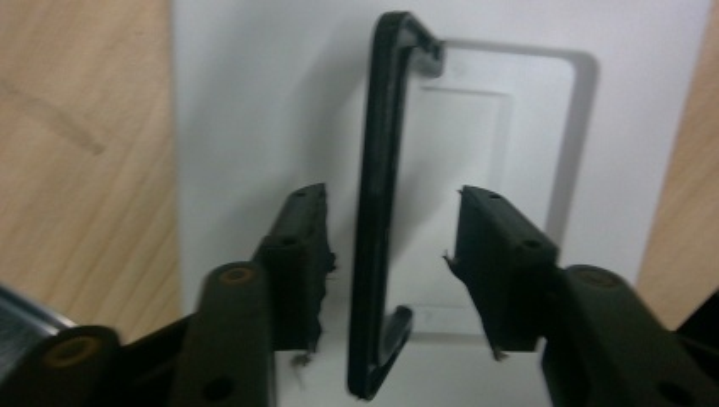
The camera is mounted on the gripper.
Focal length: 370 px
**Determine whether the handle at (373, 211) is positioned at a distance of less than 15 centimeters from the camera.**
yes

**Determine whether the spot at (263, 284) is positioned at a distance of less than 14 centimeters from the camera.**
yes

**Determine whether the spot at (682, 89) is positioned at a distance of less than 6 centimeters from the camera.**
no

**Determine whether the white lid at (229, 102) is positioned at a distance of less than 9 centimeters from the camera.**
no

**Determine whether the spot at (207, 207) is positioned at a distance of less than 30 centimeters from the camera.**
yes

**Determine whether the spot at (526, 294) is positioned at a distance of less than 3 centimeters from the camera.**
no

**What's the 3D distance the white lid at (229, 102) to the handle at (373, 211)? Reply in plain English.**
Taking depth into account, the white lid at (229, 102) and the handle at (373, 211) are 9.0 centimeters apart.

**which of the spot at (485, 268) and the spot at (82, 99) does the camera see from farther away
Reply in plain English.**
Between the spot at (82, 99) and the spot at (485, 268), the one that lies farther from the camera is the spot at (82, 99).

